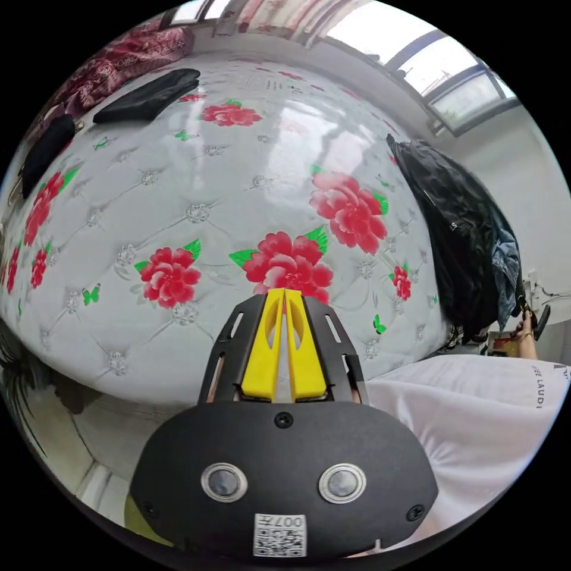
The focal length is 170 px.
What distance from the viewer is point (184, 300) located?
0.18m

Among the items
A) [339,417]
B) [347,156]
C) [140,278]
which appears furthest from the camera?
[347,156]

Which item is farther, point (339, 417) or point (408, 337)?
point (408, 337)

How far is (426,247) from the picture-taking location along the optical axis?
42.0 centimetres

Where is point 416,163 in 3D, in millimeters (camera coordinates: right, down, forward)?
(511, -504, 435)

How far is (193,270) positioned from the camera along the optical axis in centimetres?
19.2

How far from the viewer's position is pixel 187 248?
0.634 ft

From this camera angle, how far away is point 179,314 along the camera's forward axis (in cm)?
17.7

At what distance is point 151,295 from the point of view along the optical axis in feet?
0.55

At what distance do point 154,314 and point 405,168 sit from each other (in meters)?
0.88

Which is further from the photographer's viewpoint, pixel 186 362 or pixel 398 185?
pixel 398 185

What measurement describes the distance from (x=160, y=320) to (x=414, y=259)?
54.9 cm

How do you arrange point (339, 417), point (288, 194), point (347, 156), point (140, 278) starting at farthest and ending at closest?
point (347, 156) → point (288, 194) → point (140, 278) → point (339, 417)

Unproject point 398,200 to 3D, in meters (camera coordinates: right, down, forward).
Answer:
(0.330, -0.269, 0.399)

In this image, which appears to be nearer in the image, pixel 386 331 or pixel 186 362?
pixel 186 362

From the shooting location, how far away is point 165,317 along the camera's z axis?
0.17 metres

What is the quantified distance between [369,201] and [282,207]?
0.23m

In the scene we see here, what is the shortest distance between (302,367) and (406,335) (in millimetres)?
358

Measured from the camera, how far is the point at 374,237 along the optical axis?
318mm

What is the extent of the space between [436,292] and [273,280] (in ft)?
1.68

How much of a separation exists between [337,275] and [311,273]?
0.05m

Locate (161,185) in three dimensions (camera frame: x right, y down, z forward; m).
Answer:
(-0.202, -0.164, 0.189)

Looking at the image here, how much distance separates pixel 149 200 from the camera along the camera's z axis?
18.0cm
